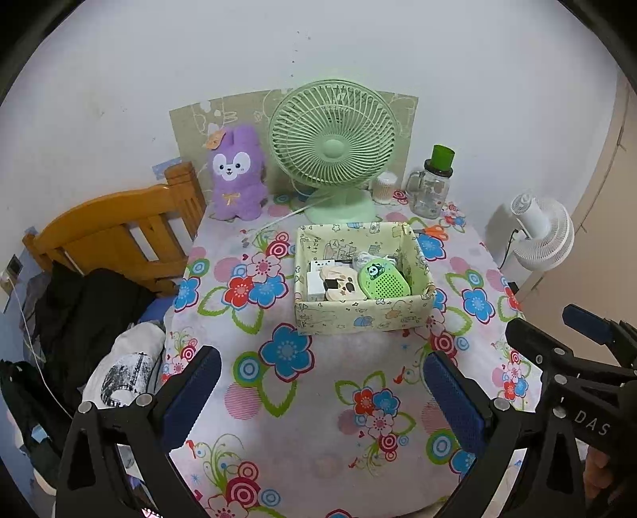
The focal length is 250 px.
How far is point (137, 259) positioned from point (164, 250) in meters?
0.148

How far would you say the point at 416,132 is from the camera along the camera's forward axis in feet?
1.706

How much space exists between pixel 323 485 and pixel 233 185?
1.883ft

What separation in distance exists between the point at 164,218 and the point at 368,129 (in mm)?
601

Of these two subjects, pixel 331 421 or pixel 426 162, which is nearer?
pixel 331 421

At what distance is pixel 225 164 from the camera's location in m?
0.467

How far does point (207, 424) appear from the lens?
0.284 meters

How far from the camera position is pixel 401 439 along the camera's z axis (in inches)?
10.84

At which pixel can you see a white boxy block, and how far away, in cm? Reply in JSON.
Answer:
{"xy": [315, 283], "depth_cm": 37.5}

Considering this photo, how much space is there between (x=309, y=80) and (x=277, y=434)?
2.149 feet

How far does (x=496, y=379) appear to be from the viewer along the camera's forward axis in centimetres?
31.6

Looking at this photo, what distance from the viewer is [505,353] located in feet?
1.124

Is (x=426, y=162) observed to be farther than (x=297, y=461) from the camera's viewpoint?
Yes

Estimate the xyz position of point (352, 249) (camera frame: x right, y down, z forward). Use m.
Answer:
(0.056, -0.051, 0.430)

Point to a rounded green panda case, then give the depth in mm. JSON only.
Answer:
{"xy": [383, 279], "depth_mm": 378}

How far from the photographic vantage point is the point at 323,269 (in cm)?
37.4

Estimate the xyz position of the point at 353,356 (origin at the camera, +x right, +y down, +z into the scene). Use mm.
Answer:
(50, 119, 358)

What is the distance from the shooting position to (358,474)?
0.247m

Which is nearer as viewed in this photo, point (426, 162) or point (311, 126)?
point (311, 126)
